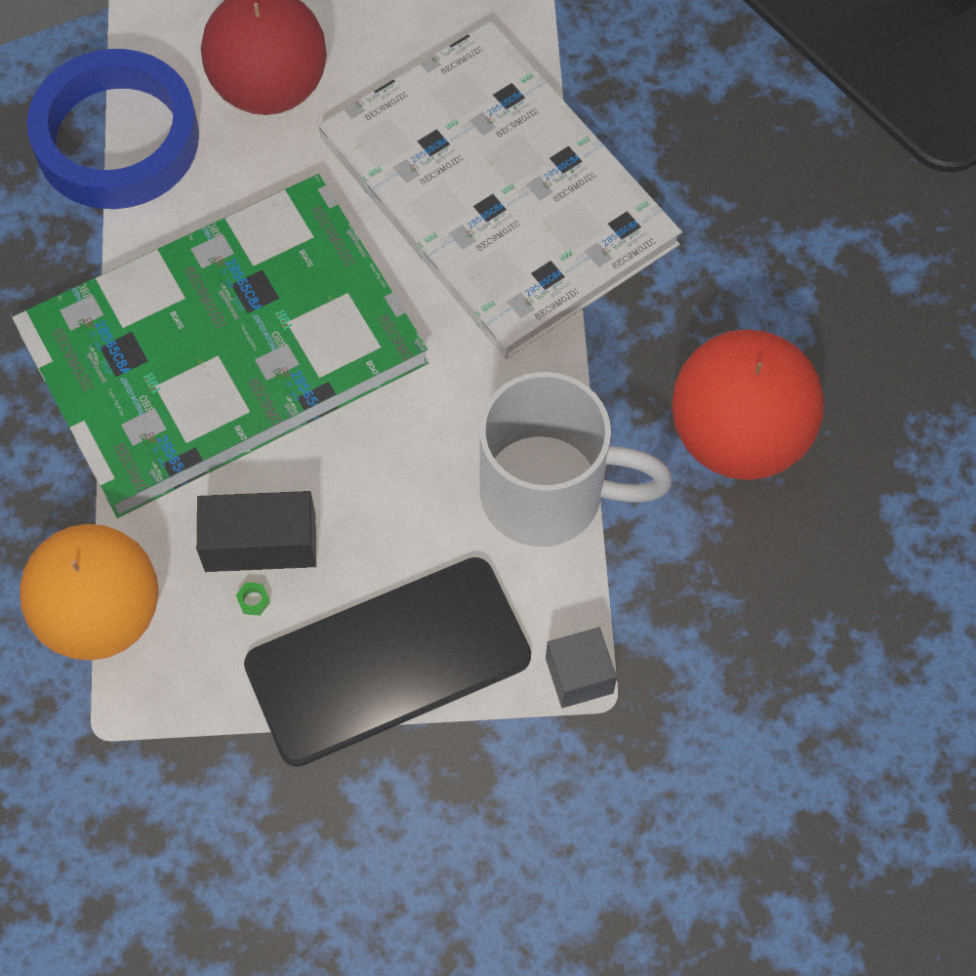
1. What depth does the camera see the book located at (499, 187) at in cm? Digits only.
112.6
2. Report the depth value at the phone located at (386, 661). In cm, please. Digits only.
101.3
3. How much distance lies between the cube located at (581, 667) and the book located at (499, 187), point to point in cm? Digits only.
31.1
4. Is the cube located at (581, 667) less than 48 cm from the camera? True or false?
false
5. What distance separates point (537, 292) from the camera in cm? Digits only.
109.7
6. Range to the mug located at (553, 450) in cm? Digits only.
106.9
